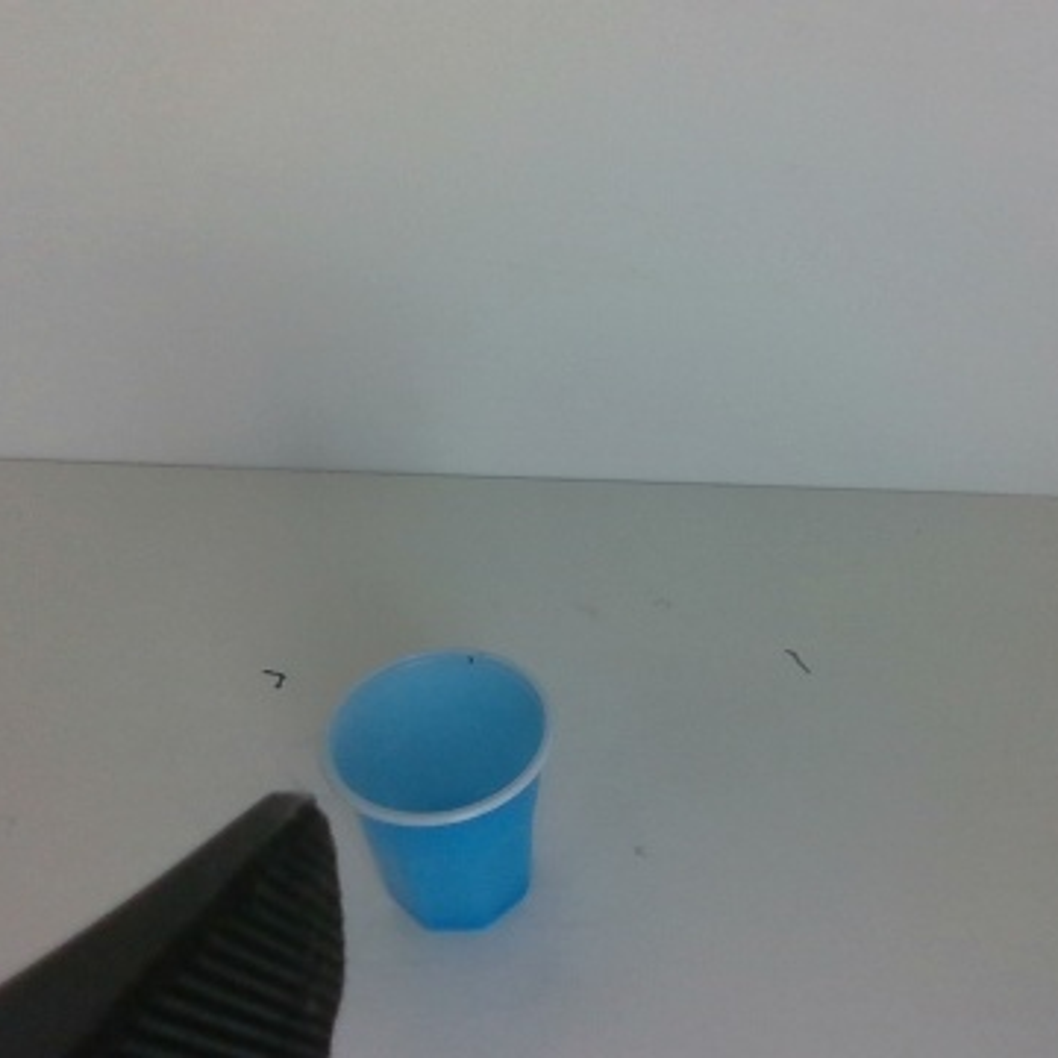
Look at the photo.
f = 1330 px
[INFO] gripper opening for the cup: 6 centimetres.
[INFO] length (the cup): 9 centimetres.
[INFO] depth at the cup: 45 centimetres.
